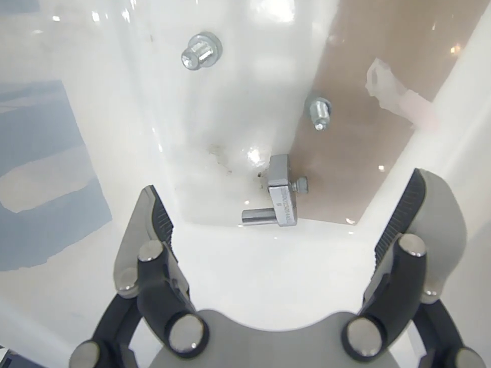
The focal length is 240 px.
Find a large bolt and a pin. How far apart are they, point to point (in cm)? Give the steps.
Large bolt: at (201, 49), depth ≈ 9.8 cm
Pin: at (279, 202), depth ≈ 12.7 cm
Difference across the image ≈ 7.4 cm
Depth difference = 12.7 - 9.8 = 2.9 cm
Total distance = √(difference across the image² + depth difference²) = √(7.4² + 2.9²) = 7.9 cm
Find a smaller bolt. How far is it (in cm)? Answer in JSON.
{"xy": [317, 111], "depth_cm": 11.2}
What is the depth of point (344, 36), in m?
0.101
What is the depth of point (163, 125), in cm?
12.7
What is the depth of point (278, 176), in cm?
12.6
